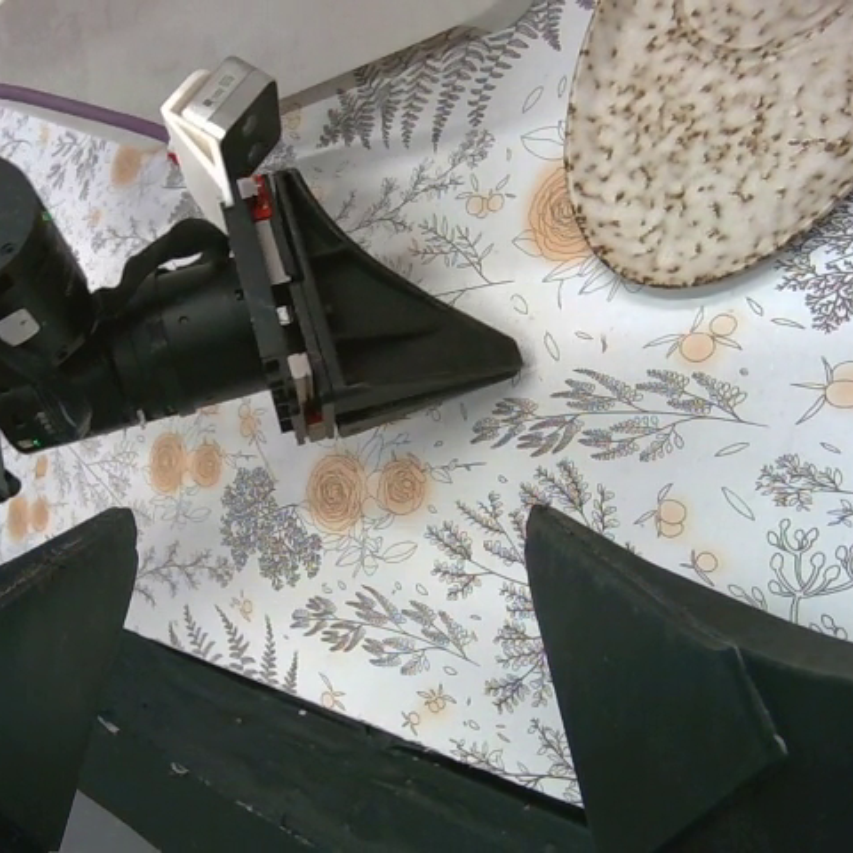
Question: What's the distance between the gripper's fingertips and the beige speckled round plate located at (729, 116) (mm)? Answer in JSON.
Answer: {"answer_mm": 214}

